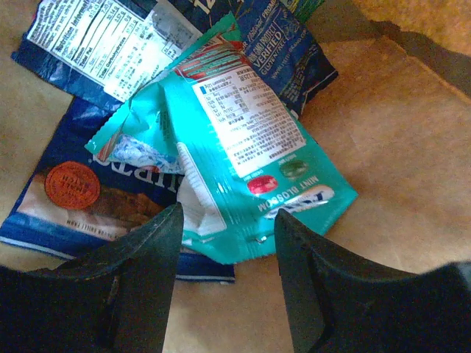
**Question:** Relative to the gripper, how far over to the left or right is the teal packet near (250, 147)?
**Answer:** 0.5 inches to the right.

